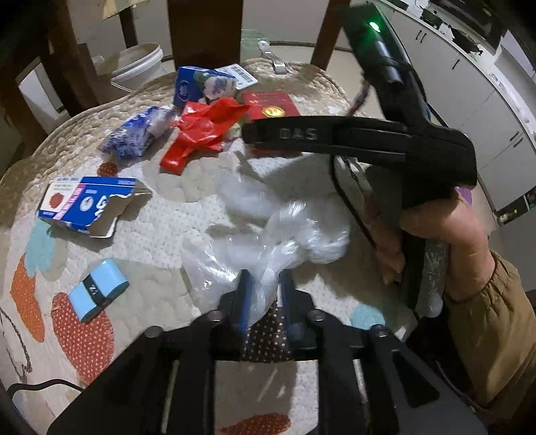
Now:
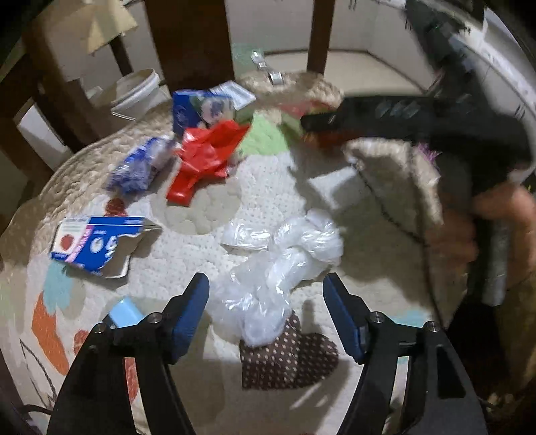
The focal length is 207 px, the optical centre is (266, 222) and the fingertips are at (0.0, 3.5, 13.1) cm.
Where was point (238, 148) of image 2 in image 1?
[235, 125]
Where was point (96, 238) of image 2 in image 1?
[86, 197]
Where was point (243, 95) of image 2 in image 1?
[245, 77]
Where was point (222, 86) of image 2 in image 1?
[227, 67]
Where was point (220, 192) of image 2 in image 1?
[213, 165]
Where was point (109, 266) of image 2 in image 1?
[96, 225]
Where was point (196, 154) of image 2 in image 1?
[194, 126]
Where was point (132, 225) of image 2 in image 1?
[124, 186]
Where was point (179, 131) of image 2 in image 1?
[180, 104]
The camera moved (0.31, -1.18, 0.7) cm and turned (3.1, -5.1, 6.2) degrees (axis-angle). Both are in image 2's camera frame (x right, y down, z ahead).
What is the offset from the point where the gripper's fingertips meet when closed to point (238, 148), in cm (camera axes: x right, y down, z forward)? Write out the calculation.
Same point in image 1: (235, 125)
Lens distortion: small
Corrected for the turn = (235, 125) rotated by (-3.1, 5.1, -6.2) degrees = (245, 142)
Shift in x = 245 - 238 = 7 px, too small to triangulate
Estimated depth ≈ 21.5 cm
Right of the camera ≈ -3.0 cm
Down from the camera ≈ -8.2 cm
Offset = (right, down, depth) - fingertips = (-3.0, -8.2, 21.5) - (0.0, 3.5, 13.1) = (-3.0, -11.7, 8.4) cm
Between the fingers? no
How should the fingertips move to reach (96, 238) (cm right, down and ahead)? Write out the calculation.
Same point in image 1: (86, 197)
Lens distortion: too large to triangulate
Estimated depth ≈ 13.2 cm
Right of the camera ≈ -14.6 cm
Down from the camera ≈ 1.4 cm
Offset = (right, down, depth) - fingertips = (-14.6, 1.4, 13.2) - (0.0, 3.5, 13.1) = (-14.6, -2.1, 0.1) cm
Between the fingers? no
